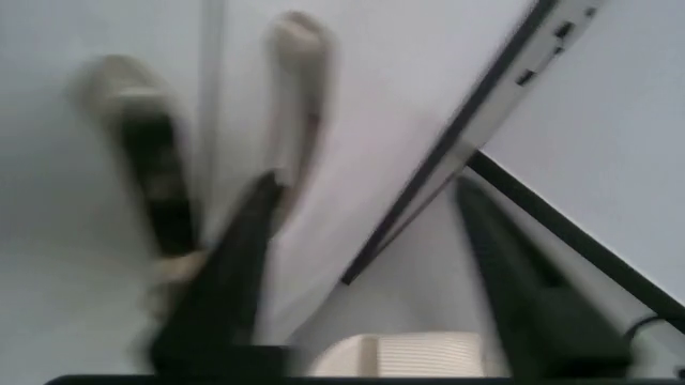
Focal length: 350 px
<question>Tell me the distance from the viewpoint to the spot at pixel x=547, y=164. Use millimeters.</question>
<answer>945 millimeters</answer>
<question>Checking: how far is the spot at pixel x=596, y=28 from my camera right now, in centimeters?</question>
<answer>71.7 centimeters</answer>
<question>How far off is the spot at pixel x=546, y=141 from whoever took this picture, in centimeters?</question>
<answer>91.6 centimeters</answer>
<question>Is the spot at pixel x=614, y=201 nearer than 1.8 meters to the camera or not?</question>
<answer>yep</answer>
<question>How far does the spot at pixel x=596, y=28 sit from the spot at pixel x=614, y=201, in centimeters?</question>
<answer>44.7 centimeters</answer>
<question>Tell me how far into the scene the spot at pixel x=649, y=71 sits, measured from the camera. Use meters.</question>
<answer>0.721 meters</answer>
